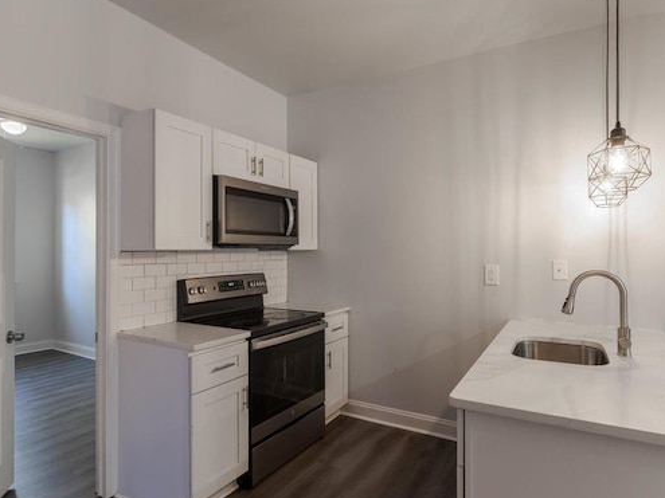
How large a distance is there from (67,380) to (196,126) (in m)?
3.37

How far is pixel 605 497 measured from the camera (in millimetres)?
1099

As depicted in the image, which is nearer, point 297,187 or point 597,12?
point 597,12

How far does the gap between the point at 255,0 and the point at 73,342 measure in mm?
4968

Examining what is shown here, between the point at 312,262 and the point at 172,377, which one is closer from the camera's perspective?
the point at 172,377

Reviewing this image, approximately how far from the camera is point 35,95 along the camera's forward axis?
1.98 m

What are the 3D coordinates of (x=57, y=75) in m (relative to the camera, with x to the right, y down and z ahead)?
(-1.34, -0.85, 2.05)

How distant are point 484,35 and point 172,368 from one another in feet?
8.66

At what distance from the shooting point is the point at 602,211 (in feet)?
7.66

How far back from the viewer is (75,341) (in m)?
5.33

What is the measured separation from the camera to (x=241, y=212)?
104 inches

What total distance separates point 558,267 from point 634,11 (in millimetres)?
1502

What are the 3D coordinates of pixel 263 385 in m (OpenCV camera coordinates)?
(-0.39, 0.79, 2.38)

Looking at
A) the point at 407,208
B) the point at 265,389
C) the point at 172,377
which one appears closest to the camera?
the point at 172,377

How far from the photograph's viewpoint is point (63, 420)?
3265mm

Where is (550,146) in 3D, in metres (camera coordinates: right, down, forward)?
(1.37, -0.64, 2.49)

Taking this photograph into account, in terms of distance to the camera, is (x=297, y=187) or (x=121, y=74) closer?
(x=121, y=74)

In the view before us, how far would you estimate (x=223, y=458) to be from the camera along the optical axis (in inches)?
84.0

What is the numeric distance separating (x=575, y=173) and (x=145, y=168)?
2.47 m

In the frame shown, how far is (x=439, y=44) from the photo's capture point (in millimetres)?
2646

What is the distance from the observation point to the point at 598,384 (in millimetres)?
1331

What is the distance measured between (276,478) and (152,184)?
1806 millimetres

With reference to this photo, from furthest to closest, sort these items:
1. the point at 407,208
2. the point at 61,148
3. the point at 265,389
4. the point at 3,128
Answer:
the point at 61,148, the point at 3,128, the point at 407,208, the point at 265,389
